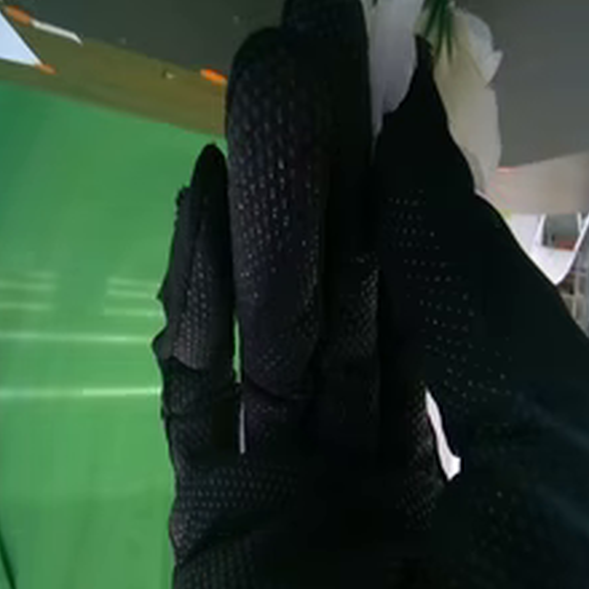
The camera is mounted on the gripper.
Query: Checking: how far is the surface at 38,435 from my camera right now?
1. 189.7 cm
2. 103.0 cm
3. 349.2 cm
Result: 2.
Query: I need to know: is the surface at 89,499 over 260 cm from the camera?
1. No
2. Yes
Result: 1.
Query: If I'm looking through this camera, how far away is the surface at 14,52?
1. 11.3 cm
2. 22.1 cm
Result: 2.
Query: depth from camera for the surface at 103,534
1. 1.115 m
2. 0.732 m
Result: 1.
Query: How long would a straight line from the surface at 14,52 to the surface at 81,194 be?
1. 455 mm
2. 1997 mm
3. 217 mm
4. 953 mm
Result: 4.
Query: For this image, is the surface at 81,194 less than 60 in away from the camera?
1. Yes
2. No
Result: 1.
